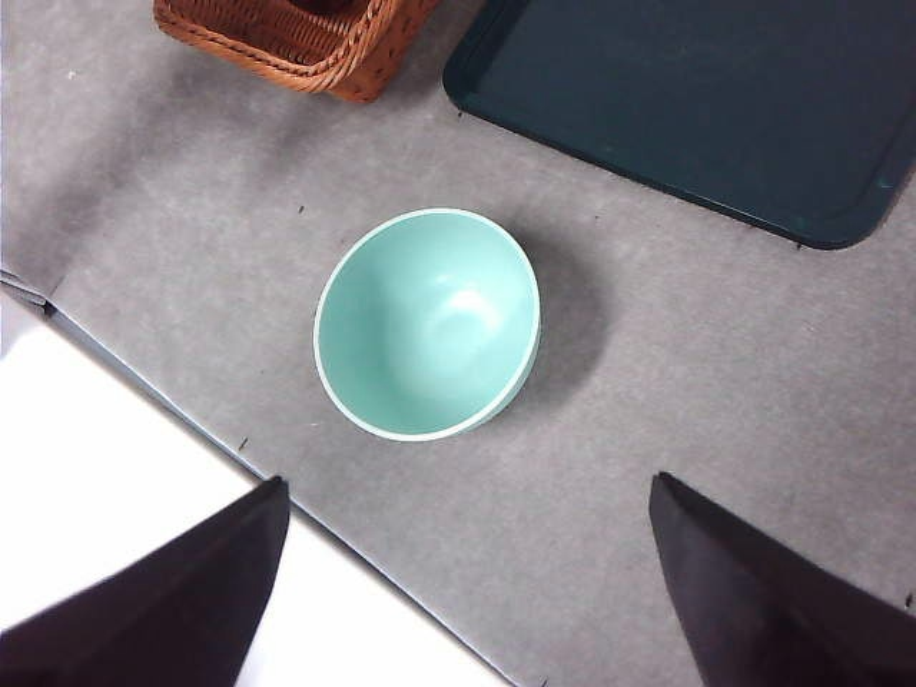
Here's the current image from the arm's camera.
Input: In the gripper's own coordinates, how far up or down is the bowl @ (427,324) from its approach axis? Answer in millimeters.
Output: 54 millimeters down
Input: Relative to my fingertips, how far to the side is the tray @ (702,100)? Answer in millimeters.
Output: 128 millimeters right
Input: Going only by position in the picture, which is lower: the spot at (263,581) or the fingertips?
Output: the spot at (263,581)
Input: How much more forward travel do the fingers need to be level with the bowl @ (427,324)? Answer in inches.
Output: 10 inches
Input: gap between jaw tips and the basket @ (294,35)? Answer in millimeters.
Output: 447 millimeters
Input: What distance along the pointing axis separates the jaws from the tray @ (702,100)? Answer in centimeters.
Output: 28 centimeters
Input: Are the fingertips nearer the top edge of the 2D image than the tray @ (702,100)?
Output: no
